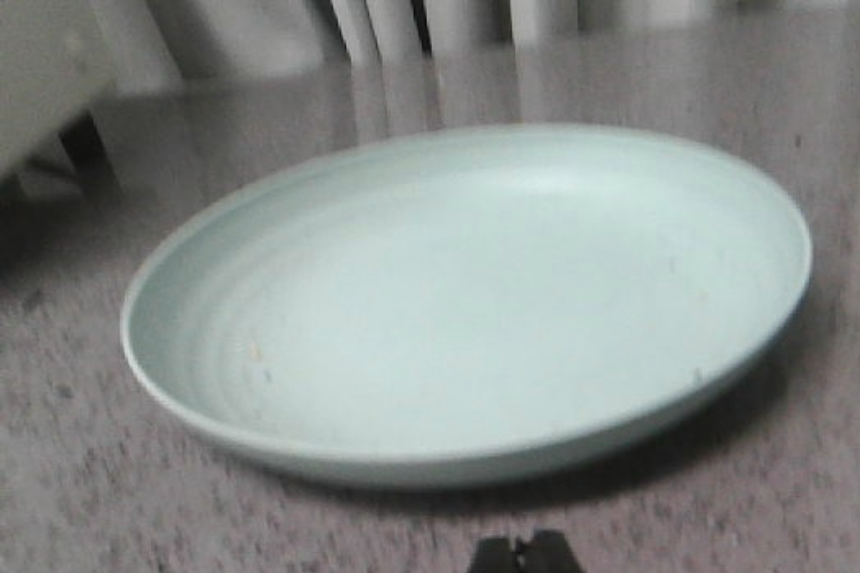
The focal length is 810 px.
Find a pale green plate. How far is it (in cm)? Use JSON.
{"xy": [483, 304], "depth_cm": 26.3}
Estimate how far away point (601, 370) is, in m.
0.229
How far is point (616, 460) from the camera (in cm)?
20.2
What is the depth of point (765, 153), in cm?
35.3
